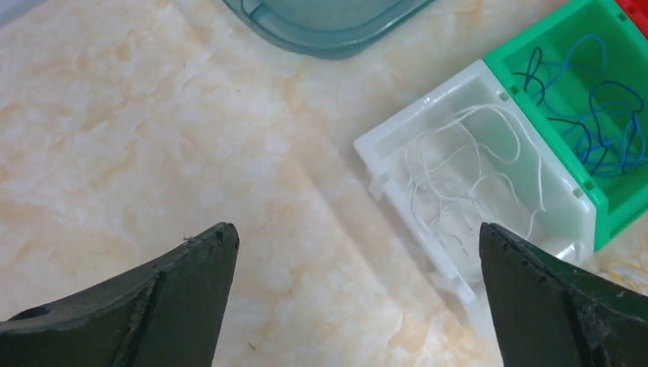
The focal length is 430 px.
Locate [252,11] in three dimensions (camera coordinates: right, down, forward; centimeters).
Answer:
(-5.4, -13.1, 32.6)

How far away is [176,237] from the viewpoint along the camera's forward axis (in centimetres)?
38.4

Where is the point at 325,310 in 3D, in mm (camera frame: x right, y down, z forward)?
(2, 109, 367)

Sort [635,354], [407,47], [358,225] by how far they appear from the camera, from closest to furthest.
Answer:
[635,354]
[358,225]
[407,47]

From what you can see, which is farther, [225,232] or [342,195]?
[342,195]

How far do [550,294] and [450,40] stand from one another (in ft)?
1.185

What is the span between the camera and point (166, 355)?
0.324 ft

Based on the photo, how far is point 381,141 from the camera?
312 millimetres

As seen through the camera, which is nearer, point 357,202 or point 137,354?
point 137,354

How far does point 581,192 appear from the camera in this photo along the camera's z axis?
295mm

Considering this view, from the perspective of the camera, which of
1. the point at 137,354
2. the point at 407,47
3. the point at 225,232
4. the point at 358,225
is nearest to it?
the point at 137,354

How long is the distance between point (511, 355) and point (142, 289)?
0.097 m

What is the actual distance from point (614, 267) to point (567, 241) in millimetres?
73

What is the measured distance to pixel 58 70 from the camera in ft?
1.372

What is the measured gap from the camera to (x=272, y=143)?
39.5 centimetres

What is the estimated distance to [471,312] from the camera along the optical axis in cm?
29.7

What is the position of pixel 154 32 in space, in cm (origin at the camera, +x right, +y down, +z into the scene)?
(-16.3, -14.5, 42.0)

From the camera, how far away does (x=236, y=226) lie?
0.383m

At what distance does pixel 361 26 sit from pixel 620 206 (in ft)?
0.827

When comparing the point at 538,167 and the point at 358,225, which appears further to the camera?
the point at 358,225

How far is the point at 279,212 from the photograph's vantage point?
1.259 ft

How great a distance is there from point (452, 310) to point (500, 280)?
0.258 m
